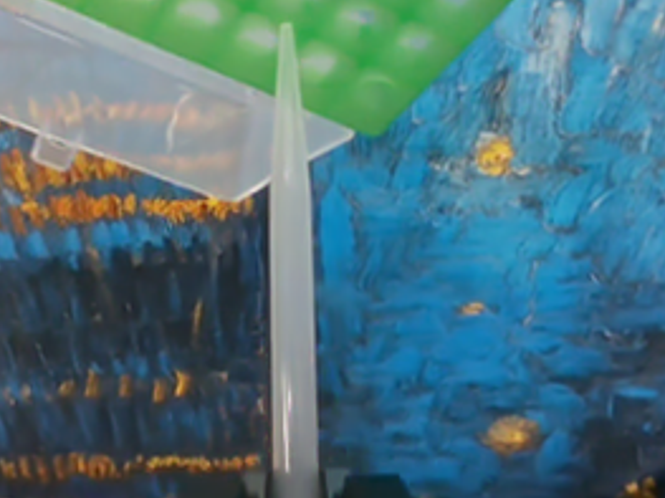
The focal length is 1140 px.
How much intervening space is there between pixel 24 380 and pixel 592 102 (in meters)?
0.383

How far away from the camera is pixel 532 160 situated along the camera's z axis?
514 millimetres

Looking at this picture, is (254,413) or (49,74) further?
(254,413)

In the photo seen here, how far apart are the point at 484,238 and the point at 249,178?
0.207 meters

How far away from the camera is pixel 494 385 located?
0.679m

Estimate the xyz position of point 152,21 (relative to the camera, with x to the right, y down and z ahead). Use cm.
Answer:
(-4.3, -5.4, 26.8)

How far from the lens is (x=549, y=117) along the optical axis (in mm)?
491

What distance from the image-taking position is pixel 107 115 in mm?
374

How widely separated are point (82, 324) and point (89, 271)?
0.054 meters

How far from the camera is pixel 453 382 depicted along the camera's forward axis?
0.680 m

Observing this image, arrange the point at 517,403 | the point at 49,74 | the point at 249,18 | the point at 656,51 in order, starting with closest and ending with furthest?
the point at 249,18, the point at 49,74, the point at 656,51, the point at 517,403

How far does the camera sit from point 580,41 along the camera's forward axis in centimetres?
45.4

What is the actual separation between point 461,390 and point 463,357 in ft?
0.122

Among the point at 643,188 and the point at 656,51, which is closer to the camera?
the point at 656,51

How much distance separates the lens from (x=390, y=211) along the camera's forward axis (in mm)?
545

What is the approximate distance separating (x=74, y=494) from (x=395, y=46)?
0.616m

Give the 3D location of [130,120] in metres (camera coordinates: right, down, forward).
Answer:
(-0.067, -0.043, 0.377)

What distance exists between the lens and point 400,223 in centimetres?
55.4

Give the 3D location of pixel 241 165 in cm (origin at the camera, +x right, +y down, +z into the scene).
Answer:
(-3.1, -2.8, 38.6)

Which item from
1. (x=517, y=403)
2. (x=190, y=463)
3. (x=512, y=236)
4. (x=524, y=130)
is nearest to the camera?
(x=524, y=130)

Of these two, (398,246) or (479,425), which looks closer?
(398,246)

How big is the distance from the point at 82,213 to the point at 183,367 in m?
0.150

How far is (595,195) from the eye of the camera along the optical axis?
0.534m
